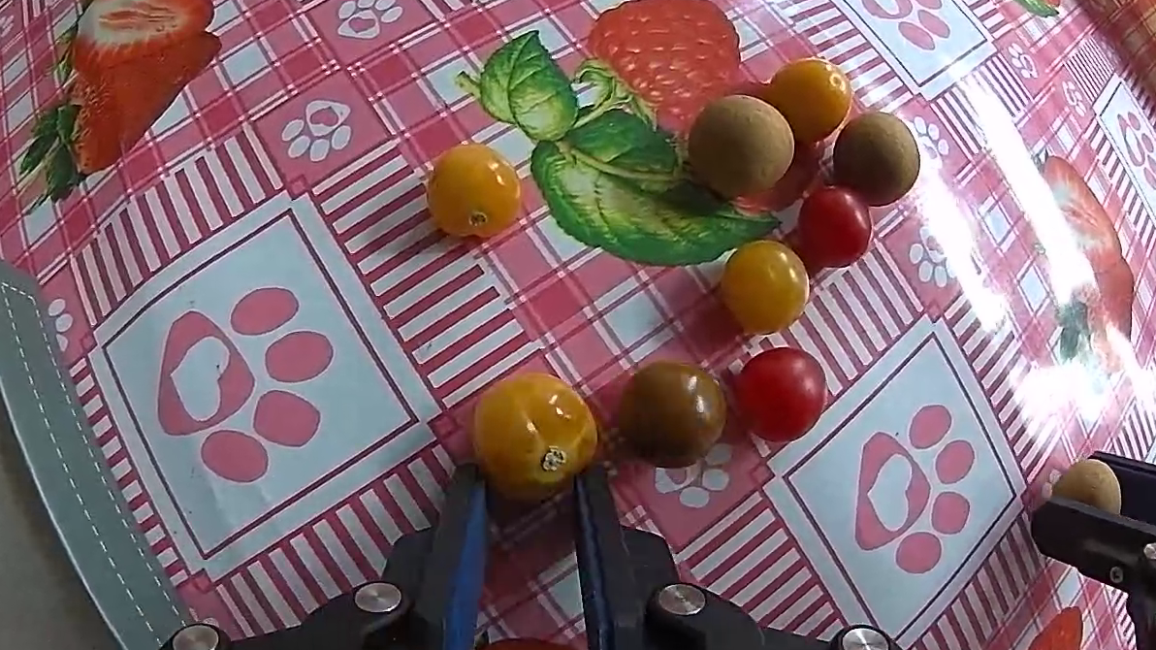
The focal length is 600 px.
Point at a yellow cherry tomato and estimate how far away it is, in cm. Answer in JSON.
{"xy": [532, 448], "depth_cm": 11.4}
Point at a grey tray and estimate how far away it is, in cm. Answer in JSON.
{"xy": [32, 405], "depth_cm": 9.8}
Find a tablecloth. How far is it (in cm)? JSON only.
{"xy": [350, 287], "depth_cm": 13.6}
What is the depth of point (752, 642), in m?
0.06
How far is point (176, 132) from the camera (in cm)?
14.2
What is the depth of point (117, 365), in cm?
12.8
